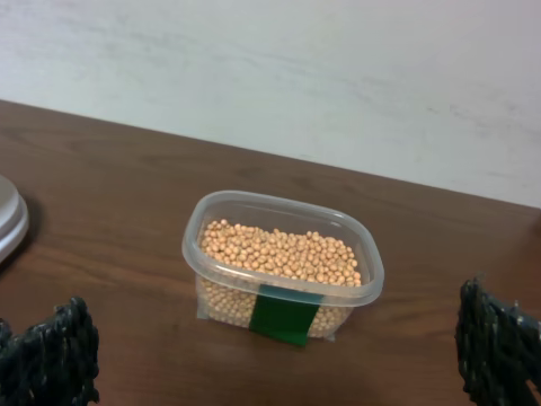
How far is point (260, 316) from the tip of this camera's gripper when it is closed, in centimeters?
19.3

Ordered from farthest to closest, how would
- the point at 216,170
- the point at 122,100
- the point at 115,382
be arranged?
the point at 122,100 → the point at 216,170 → the point at 115,382

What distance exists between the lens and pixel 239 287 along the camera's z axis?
0.818 ft

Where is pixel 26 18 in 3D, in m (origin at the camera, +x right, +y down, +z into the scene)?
(-0.355, -0.268, 0.521)

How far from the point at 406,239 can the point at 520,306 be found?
0.141 metres

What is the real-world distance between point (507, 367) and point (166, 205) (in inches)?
15.69

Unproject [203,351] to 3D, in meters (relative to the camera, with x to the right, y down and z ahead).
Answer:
(-0.051, 0.113, 0.278)

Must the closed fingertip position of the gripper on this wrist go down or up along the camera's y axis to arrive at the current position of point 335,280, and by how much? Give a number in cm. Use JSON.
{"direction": "down", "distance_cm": 2.8}

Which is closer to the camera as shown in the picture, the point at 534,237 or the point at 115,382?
the point at 115,382

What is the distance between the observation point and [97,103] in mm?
583

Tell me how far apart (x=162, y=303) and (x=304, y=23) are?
1.434 ft

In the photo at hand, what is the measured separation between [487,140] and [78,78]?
0.676 metres

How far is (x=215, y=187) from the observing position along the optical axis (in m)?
0.490

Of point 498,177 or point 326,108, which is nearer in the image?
point 326,108

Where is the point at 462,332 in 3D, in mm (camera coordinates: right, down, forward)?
(46, 31, 87)

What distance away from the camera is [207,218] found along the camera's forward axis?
32.0 cm

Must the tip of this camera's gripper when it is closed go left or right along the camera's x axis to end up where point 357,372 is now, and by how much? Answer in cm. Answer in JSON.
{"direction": "right", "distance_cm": 7.0}

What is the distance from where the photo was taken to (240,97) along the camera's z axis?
58.4 centimetres

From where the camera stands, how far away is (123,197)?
1.394 feet

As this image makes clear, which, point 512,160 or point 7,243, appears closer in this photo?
point 7,243

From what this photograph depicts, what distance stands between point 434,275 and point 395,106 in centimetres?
29.3

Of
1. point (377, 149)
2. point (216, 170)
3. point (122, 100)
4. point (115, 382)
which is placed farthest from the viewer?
point (377, 149)

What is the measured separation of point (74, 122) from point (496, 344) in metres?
0.628

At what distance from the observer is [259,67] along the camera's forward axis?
561mm

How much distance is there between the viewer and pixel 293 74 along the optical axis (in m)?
0.568

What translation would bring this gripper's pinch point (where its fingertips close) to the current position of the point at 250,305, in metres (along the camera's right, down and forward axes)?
(-0.013, 0.042, 0.179)

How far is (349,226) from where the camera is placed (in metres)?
0.340
